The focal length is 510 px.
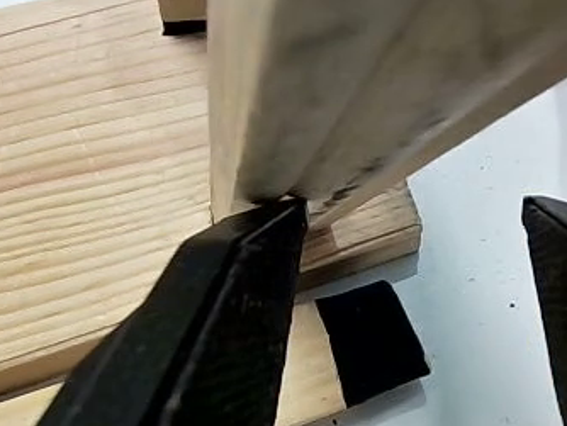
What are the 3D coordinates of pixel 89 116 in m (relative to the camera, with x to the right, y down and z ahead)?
(-0.067, -0.035, 0.200)

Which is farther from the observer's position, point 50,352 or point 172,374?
point 50,352

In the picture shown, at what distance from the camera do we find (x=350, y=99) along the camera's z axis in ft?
0.213

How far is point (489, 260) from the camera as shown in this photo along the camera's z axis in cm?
18.8

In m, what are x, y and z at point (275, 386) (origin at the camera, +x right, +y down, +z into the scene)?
(-0.001, 0.028, 0.087)

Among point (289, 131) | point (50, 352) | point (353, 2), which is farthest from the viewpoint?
point (50, 352)

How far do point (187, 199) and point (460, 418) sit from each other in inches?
4.66

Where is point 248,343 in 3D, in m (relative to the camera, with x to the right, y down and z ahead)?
(-0.004, 0.018, 0.075)

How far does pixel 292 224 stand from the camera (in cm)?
9.6

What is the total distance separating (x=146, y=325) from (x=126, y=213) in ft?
0.407

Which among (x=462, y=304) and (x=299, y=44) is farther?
(x=462, y=304)

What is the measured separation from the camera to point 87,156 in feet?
0.636

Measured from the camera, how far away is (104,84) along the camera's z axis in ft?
0.673

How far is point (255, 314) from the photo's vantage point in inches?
3.05

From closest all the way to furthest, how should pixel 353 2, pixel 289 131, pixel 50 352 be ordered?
pixel 353 2 < pixel 289 131 < pixel 50 352

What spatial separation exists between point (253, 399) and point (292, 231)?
0.030 metres

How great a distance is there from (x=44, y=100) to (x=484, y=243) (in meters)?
0.169

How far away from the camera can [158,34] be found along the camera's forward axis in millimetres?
212

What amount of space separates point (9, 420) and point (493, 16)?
0.551 ft

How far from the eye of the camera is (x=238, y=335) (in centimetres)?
7.2

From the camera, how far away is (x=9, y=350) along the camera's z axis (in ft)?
0.557

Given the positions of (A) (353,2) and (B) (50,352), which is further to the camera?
(B) (50,352)
